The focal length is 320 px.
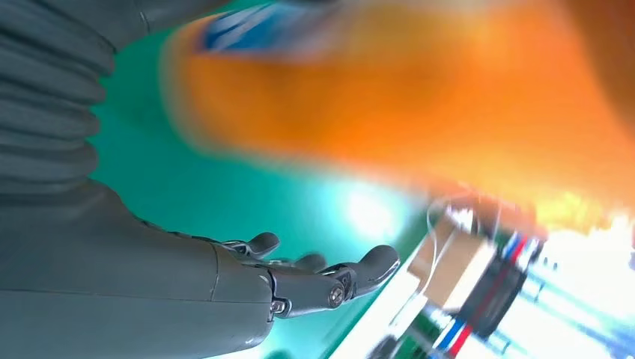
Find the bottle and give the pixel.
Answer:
[420,105]

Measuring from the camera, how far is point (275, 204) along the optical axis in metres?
0.401

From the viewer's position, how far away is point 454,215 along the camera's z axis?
2.722 ft

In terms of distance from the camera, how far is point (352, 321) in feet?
2.333
